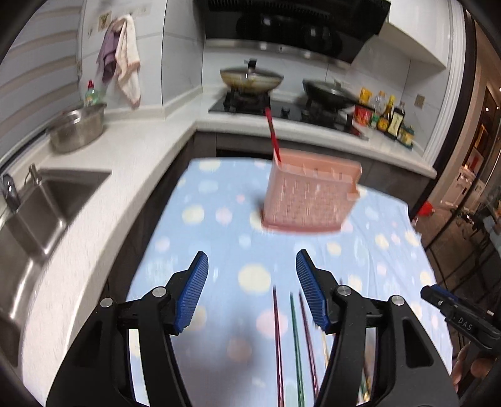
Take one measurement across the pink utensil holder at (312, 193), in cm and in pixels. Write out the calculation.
True span ≈ 15.8 cm
Opposite edges: (305, 232), (319, 154)
Span in pixels = √((319 − 305)² + (232 − 154)²) = 79 px
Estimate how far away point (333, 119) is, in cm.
87.6
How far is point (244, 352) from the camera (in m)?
0.209
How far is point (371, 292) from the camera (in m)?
0.291
